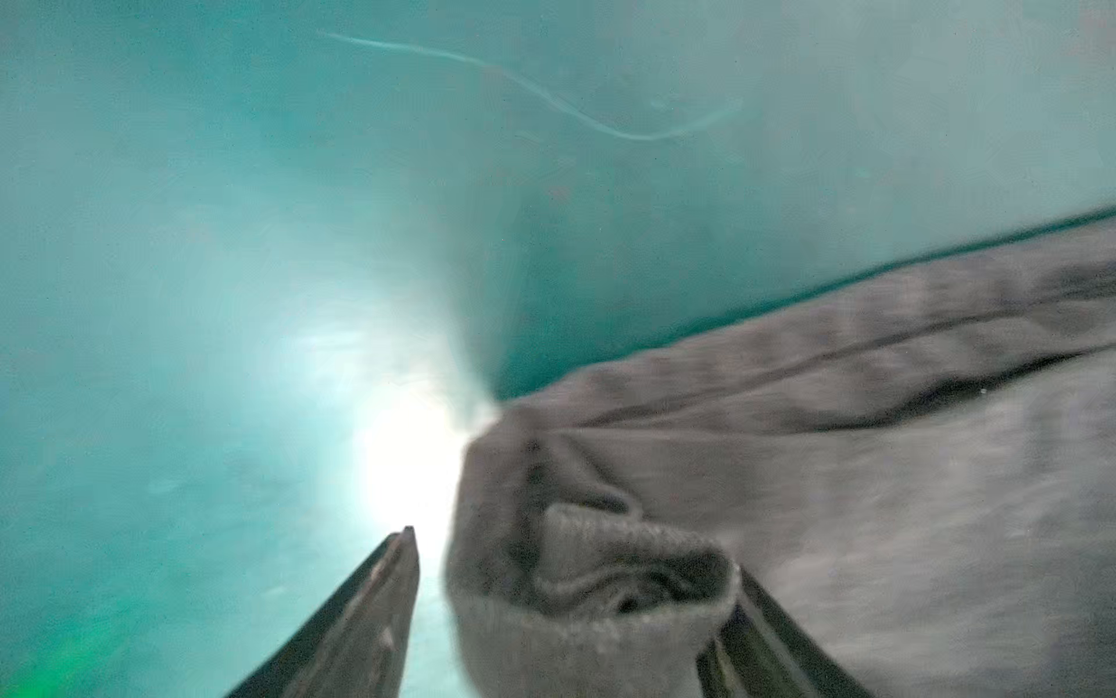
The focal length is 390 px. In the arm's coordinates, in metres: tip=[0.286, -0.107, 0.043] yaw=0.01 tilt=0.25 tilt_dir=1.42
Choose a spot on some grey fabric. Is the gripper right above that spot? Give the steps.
Grey fabric: at (858, 398)
Spot straight below the gripper: (551, 480)
Offset right in the image ≈ 0.099 m
Offset up in the image ≈ 0.026 m
Image right, in the arm's axes = (cos(yaw), sin(yaw)) = (cos(0.01), sin(0.01)) = (1.000, 0.010)
Image up, in the arm's axes = (-sin(yaw), cos(yaw)) = (-0.010, 1.000)
Move = offset right × image right + offset up × image up = 0.099 × (1.000, 0.010) + 0.026 × (-0.010, 1.000) = (0.099, 0.027) m
Goal = tip + move = (0.286, -0.107) + (0.099, 0.027) = (0.385, -0.080) m
Length of the move = √(0.099² + 0.027²) = 0.103 m
Lined up (within 0.02 m)? 0.103 ≥ 0.02, so no
